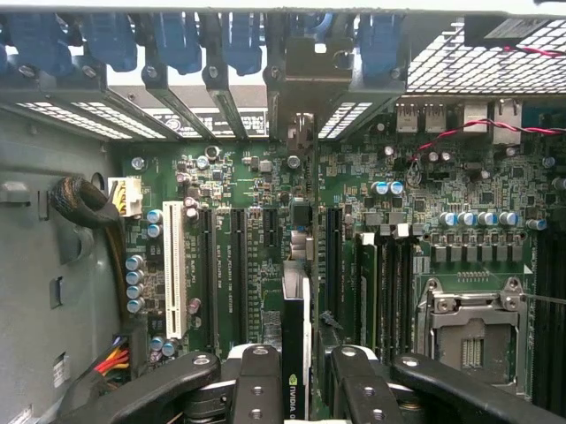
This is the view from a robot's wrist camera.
Operator: Where along the depth axis is the green motherboard @ (256,190), counting from the camera in centimetres?
Robot: 22.7 centimetres
Operator: Where along the depth axis is point (213,293), counting from the camera in centimetres?
Robot: 22.8 centimetres
Operator: Where along the depth axis is point (369,40), counting from the camera in centimetres?
Robot: 10.4 centimetres
Operator: Where along the depth axis is point (150,295), counting from the camera in centimetres?
Robot: 22.7 centimetres
Operator: Where along the depth axis is point (88,310), counting from the camera in centimetres?
Robot: 19.5 centimetres
Operator: Where along the depth axis is point (478,287), counting from the camera in centimetres?
Robot: 23.3 centimetres
